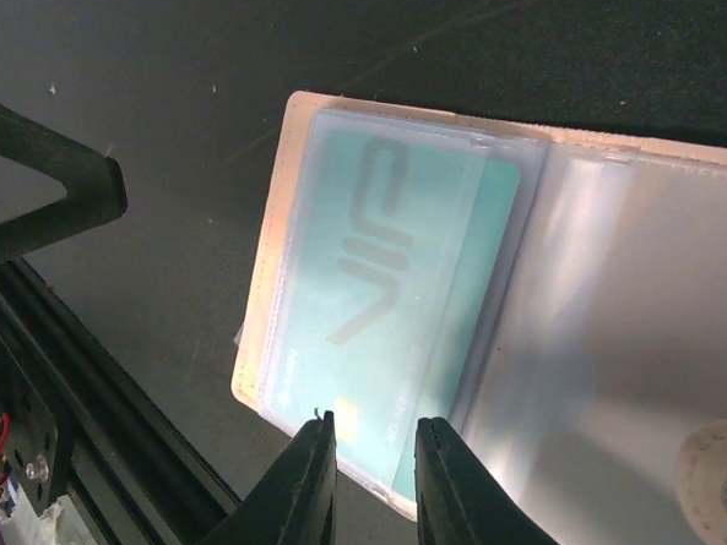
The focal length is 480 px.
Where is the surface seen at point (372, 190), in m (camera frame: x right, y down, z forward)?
(0.002, -0.021, 0.126)

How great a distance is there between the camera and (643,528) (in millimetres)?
94

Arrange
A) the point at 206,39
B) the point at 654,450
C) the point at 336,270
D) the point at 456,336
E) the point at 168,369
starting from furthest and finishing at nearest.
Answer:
1. the point at 168,369
2. the point at 206,39
3. the point at 336,270
4. the point at 456,336
5. the point at 654,450

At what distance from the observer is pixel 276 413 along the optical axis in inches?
6.10

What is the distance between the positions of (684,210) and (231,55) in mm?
153

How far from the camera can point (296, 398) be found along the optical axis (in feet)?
0.49

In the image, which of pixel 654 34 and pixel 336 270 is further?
pixel 336 270

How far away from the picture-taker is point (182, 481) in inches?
8.03

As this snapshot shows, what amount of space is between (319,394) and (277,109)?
94 mm

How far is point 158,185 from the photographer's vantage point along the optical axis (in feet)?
0.68

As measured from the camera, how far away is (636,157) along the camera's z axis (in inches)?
3.67

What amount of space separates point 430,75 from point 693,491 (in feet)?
0.35

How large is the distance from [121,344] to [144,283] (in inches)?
1.49

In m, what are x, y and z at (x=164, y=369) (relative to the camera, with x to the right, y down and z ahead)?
(-0.086, 0.042, 0.207)

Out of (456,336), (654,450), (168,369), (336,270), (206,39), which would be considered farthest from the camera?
(168,369)

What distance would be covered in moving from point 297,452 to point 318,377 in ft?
0.21

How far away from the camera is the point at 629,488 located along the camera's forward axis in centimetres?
9.5

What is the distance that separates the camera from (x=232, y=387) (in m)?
0.17

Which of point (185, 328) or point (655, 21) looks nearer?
point (655, 21)

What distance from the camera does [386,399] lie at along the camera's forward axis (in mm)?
126

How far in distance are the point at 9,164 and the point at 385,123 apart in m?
0.32

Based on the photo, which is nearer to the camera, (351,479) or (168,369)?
(351,479)

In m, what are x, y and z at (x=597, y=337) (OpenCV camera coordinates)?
(0.048, 0.013, 0.097)
